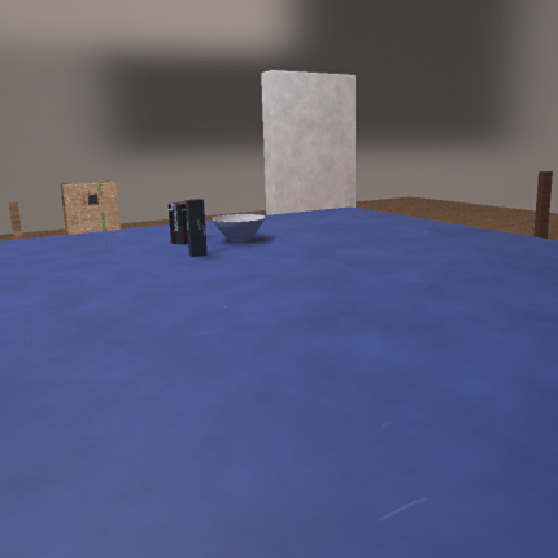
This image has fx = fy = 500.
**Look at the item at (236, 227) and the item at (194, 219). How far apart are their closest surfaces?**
6cm

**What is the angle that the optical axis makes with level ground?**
15 degrees

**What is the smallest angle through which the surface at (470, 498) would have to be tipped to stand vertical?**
90 degrees

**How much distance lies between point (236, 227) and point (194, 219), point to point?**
9cm

